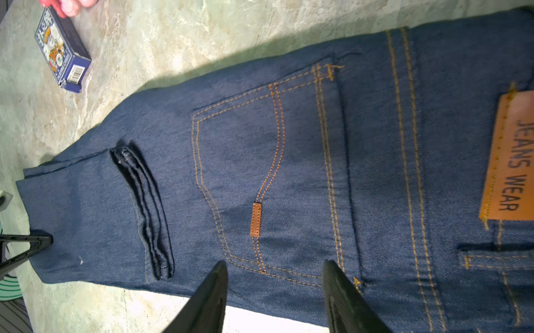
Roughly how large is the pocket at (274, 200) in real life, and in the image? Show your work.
Physical size: about 15.2 cm
Edges: (265, 85), (281, 279)
Apparent size = sqrt((281 - 265)^2 + (279 - 85)^2) = 195 px
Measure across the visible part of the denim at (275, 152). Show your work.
Physical size: about 20.1 cm
Edges: (275, 57), (275, 315)
Apparent size = 315 - 57 = 258 px
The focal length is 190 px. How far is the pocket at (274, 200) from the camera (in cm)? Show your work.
Depth = focal length * physical size / apparent size = 190 * 15.2 / 195 = 14.8 cm
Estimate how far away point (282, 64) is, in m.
0.137
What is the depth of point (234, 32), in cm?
17.9
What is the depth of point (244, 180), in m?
0.176
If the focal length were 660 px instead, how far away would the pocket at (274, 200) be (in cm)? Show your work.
Depth = focal length * physical size / apparent size = 660 * 15.2 / 195 = 51.4 cm
